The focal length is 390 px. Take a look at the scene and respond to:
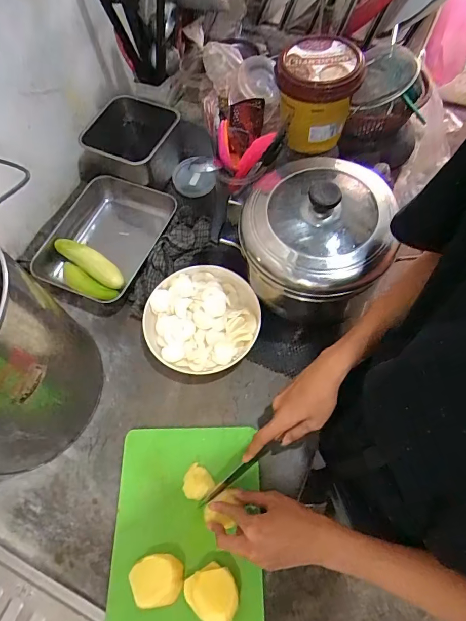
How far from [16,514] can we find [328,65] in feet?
2.58

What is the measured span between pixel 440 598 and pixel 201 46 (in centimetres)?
89.0

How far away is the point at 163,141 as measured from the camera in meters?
0.73

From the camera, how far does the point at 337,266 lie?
1.692ft

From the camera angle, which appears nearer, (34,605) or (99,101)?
(34,605)

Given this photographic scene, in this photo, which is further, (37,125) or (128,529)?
(37,125)

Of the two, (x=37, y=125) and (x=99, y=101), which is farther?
(x=99, y=101)

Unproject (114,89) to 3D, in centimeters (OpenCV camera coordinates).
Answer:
(-24.3, -45.3, 80.6)

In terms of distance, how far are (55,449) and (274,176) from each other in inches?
20.54

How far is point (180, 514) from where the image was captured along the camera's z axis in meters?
0.55

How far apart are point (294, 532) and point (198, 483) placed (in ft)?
0.52

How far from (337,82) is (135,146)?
0.48 metres

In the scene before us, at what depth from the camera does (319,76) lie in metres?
0.56

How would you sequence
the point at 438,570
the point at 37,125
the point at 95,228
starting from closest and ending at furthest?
the point at 438,570 < the point at 37,125 < the point at 95,228

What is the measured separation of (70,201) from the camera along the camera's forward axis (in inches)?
30.14

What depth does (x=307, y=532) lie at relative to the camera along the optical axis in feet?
1.51

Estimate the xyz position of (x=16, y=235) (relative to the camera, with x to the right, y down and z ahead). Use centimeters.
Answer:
(-40.1, -13.9, 72.7)

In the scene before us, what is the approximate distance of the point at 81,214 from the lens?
758 millimetres

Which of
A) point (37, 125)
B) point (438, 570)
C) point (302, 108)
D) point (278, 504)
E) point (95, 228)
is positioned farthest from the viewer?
point (95, 228)

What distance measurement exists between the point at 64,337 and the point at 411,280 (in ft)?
1.47

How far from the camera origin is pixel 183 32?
693 mm

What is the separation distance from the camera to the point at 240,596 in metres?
0.51

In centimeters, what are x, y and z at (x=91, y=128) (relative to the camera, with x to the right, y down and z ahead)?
(-27.9, -35.9, 77.6)
